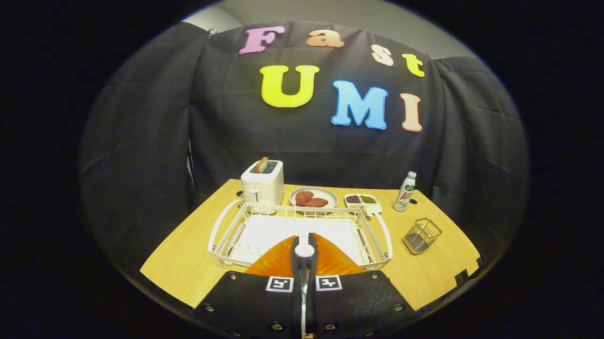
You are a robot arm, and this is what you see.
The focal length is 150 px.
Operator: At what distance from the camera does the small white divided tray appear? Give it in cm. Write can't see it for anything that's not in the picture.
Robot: 63.6
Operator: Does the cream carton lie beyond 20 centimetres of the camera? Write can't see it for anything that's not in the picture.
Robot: can't see it
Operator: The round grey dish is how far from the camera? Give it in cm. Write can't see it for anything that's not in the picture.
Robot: 69.3
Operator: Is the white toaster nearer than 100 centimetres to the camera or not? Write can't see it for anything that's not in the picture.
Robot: yes
